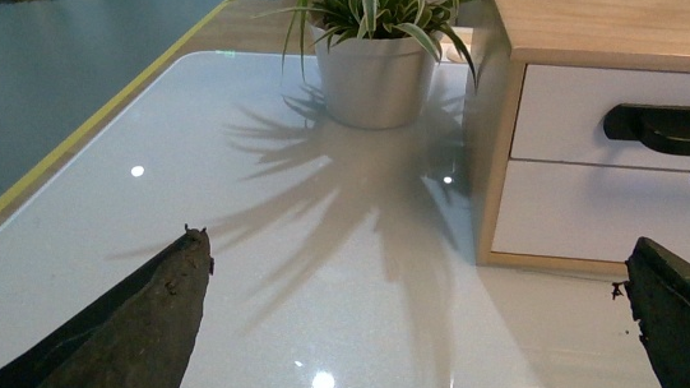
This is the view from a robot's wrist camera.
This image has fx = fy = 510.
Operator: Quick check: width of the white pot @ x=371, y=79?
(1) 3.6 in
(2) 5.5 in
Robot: 2
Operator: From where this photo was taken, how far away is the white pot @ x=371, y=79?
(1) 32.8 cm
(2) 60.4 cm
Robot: 2
